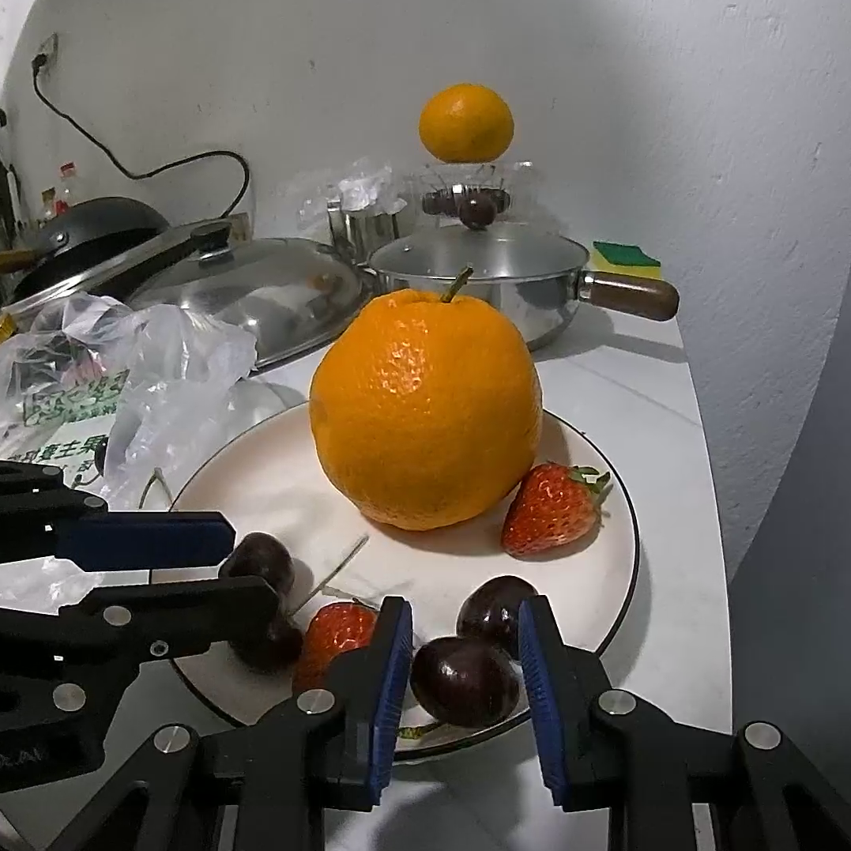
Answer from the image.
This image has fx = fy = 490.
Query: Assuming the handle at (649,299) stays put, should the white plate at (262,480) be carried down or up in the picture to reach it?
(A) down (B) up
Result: B
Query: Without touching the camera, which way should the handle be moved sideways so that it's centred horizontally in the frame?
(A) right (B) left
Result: B
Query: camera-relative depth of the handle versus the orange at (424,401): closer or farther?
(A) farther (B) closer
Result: A
